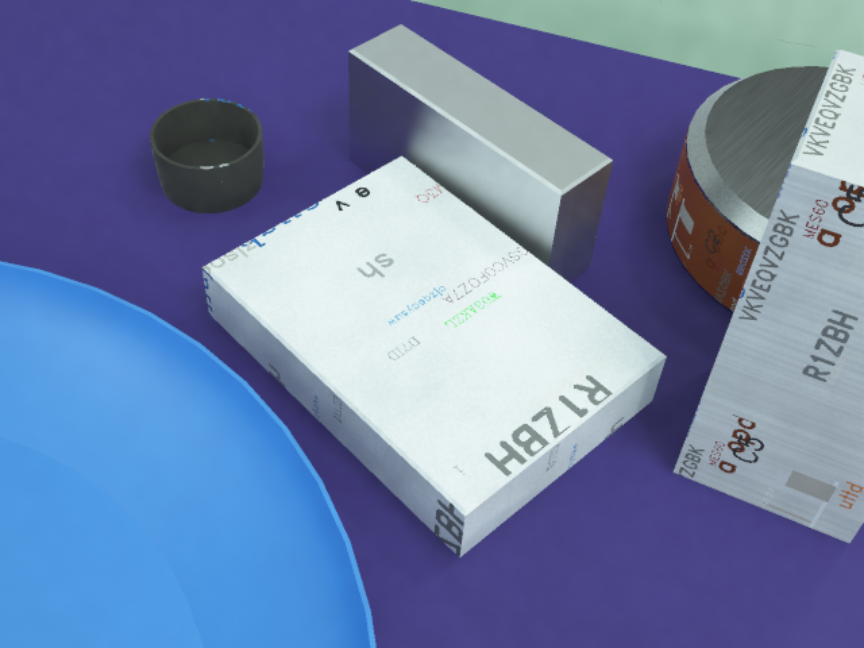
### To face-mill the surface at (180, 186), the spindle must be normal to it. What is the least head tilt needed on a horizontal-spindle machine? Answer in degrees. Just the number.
3

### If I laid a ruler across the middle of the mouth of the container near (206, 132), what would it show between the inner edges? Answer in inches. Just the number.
1.2

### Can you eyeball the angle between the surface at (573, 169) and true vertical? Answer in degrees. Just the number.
90

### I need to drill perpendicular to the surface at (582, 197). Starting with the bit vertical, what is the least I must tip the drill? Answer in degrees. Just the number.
90

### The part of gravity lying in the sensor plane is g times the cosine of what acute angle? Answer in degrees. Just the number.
49

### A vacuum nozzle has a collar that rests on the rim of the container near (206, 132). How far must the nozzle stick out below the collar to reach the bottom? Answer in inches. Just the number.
0.6

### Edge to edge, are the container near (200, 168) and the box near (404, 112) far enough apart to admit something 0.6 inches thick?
Yes.

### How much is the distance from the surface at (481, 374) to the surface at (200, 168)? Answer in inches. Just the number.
4.1

